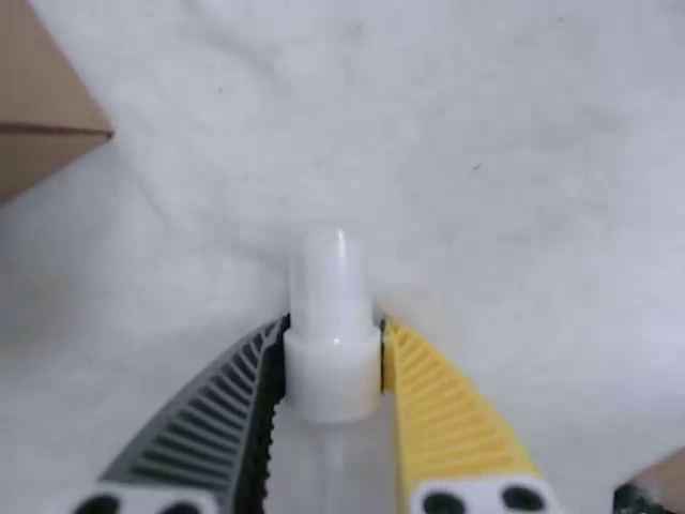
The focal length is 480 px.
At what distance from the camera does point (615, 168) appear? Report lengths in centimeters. 14.6 cm from the camera.
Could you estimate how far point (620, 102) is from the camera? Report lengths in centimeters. Estimated at 14.3 cm.
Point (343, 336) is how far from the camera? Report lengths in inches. It's 4.5 in away.
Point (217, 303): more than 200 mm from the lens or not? No.
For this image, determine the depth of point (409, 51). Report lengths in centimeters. Its depth is about 14.0 cm.
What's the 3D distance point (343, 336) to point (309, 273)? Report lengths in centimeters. About 1.8 cm, straight-line.
